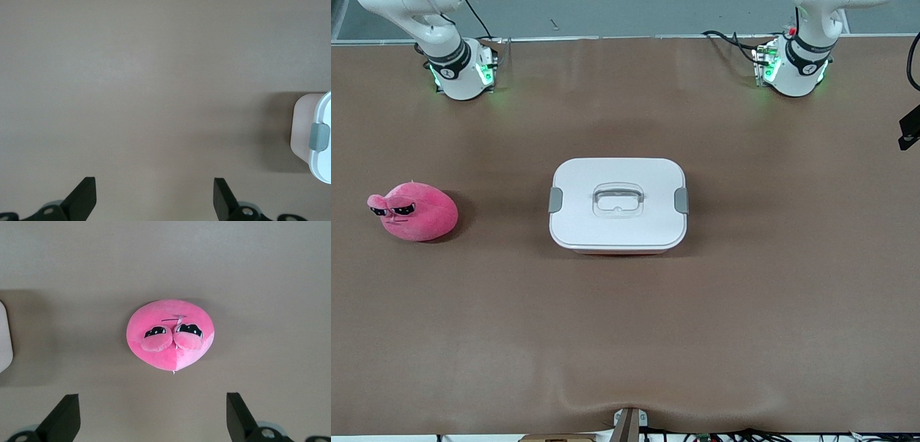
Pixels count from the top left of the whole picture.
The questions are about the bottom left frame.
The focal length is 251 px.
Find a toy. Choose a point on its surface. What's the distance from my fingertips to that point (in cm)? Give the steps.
Where the fingertips would meet: pixel (153, 397), depth ~ 16.4 cm
Toy: pixel (169, 334), depth ~ 43.8 cm
Ahead = object depth - fingertip depth = 43.8 - 16.4 = 27.4 cm
Right of the fingertips ~ 1.1 cm
Down from the fingertips ~ -1.0 cm
Straight-line distance = sqrt(ahead**2 + right**2 + down**2) = sqrt(27.4**2 + 1.1**2 + (-1.0)**2) = 27.4 cm
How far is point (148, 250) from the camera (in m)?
0.591
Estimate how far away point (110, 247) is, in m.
0.592
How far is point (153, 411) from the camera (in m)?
0.664
